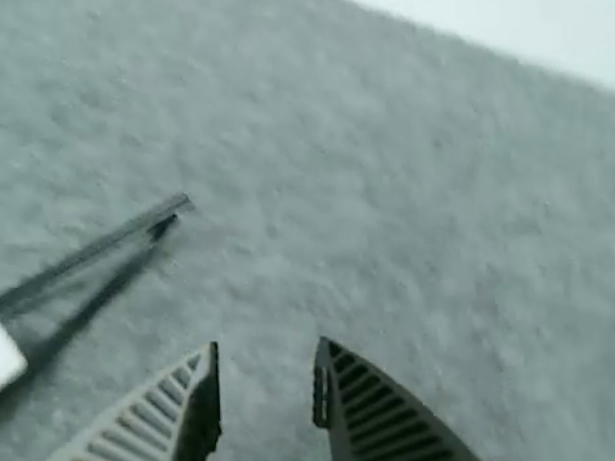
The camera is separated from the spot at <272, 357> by 18.8 cm.
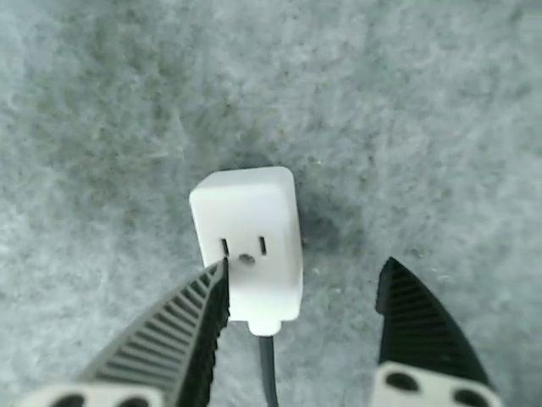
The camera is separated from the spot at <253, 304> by 13.4 cm.
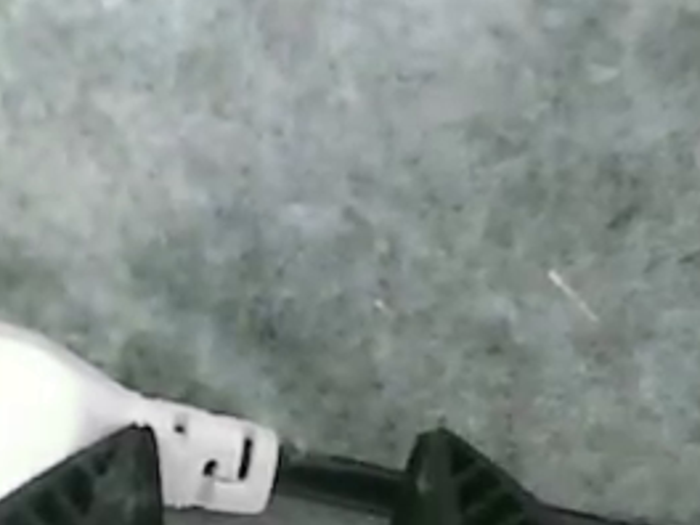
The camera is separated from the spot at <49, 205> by 12.5 cm.
